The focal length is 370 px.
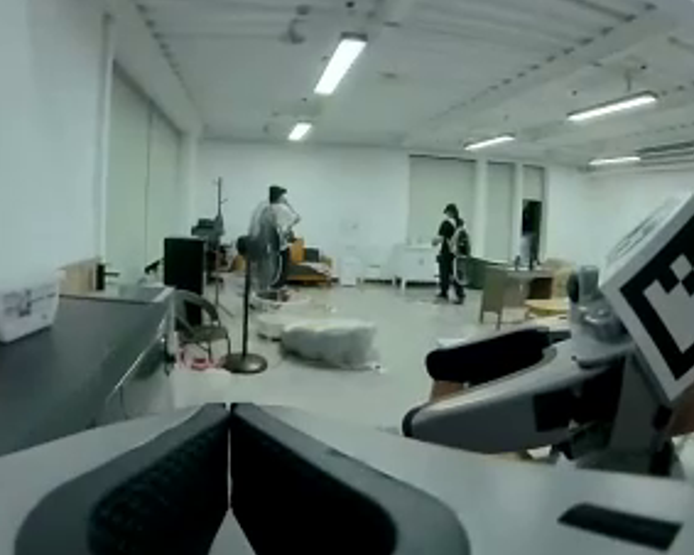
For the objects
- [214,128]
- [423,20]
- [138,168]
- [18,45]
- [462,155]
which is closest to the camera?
[18,45]

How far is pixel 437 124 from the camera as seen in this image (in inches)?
218.29

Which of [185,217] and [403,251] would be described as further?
[403,251]

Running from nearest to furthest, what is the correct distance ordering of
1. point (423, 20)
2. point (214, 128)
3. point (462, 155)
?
point (423, 20) < point (214, 128) < point (462, 155)

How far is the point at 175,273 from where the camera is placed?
3.364 meters

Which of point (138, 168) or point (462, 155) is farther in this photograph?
point (462, 155)

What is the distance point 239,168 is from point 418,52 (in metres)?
3.300

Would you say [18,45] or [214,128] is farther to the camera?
[214,128]

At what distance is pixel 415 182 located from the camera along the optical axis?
608.5 centimetres

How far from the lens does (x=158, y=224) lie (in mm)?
4330

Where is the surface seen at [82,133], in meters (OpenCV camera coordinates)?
(-1.564, -0.858, 1.708)

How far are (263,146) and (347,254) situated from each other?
2.192m

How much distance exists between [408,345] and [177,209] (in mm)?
3752

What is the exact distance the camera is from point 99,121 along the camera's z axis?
1.910 meters

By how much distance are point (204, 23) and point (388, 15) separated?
151.4 cm

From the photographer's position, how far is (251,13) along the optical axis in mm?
2388

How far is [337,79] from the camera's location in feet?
10.282

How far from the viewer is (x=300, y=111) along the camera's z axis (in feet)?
16.283

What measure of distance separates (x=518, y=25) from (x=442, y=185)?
3518 mm

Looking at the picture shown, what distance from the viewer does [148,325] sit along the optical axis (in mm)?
614

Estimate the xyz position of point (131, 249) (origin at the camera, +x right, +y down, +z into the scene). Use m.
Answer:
(-2.203, -0.247, 3.348)

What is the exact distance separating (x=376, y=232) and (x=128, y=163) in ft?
13.134

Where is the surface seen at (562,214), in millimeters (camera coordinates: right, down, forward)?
(3839, -973, 6477)
